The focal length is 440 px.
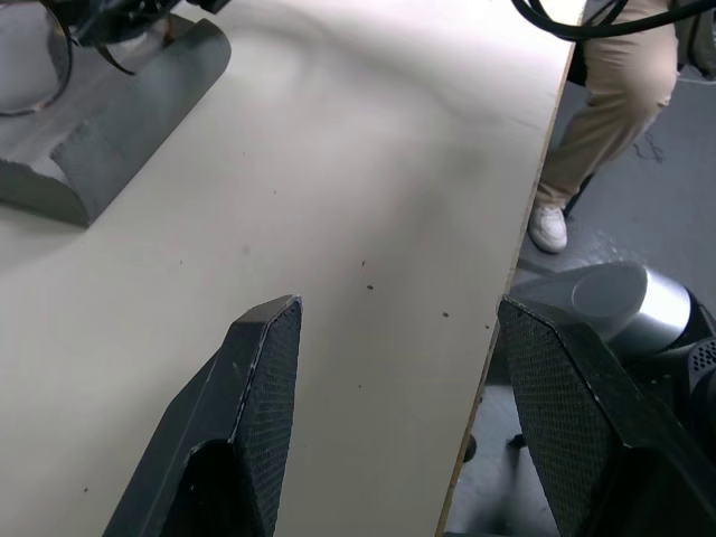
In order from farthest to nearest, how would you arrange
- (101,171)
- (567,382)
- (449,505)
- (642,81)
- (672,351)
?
1. (642,81)
2. (672,351)
3. (101,171)
4. (449,505)
5. (567,382)

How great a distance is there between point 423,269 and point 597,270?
0.260 meters

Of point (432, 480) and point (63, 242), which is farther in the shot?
point (63, 242)

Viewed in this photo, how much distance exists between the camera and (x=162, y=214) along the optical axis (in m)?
0.216

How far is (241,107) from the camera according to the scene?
272 millimetres

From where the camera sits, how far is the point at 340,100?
0.928 ft

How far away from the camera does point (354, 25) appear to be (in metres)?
0.346

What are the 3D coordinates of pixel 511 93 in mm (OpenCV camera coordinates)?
(107, -126, 307)

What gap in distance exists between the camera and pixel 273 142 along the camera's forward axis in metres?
0.253

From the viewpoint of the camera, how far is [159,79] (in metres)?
0.226

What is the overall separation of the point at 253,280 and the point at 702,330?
0.345 meters

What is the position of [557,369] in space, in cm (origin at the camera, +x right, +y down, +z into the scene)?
(3.4, 1.7, 7.5)

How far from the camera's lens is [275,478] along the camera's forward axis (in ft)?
0.246

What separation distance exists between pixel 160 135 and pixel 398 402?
0.190m

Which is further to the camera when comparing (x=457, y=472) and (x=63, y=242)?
(x=63, y=242)

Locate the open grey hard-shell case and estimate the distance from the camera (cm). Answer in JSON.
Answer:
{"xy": [101, 135], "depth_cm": 19.6}

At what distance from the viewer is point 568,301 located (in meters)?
0.387

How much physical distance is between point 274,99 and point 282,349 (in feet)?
0.762
